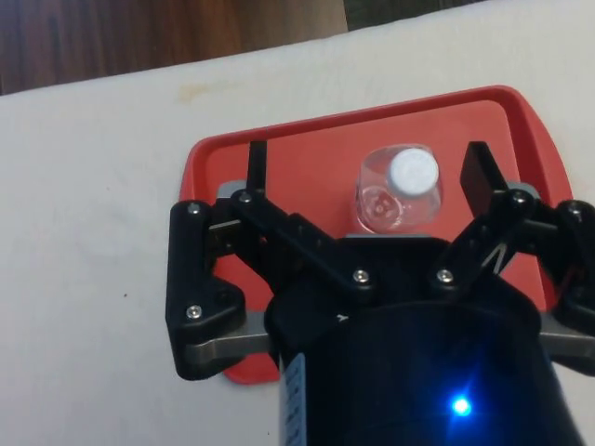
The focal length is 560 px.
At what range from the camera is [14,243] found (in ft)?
1.981

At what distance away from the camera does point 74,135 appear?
0.611 meters

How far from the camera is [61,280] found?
1.964 feet

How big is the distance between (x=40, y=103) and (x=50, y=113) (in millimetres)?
16

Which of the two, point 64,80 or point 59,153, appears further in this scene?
point 64,80

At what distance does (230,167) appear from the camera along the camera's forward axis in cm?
59.9

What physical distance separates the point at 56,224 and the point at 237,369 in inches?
9.69

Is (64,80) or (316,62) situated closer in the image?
(316,62)

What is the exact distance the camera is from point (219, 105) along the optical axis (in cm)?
60.7

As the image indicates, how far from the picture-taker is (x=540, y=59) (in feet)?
1.957

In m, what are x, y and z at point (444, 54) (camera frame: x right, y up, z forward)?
(0.153, 0.189, 0.601)

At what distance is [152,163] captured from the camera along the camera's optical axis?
0.604 meters

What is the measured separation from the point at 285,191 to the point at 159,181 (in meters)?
0.135

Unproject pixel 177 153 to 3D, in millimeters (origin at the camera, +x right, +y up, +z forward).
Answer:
(-131, 85, 604)

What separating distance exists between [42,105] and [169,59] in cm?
14.7

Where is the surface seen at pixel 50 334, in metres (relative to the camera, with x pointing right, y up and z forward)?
(-0.260, -0.106, 0.595)

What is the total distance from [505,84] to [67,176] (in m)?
0.472

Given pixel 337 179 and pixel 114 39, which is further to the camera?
pixel 114 39

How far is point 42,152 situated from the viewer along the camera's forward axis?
611 millimetres

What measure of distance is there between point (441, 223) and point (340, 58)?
206mm

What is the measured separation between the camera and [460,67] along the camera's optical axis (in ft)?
1.967
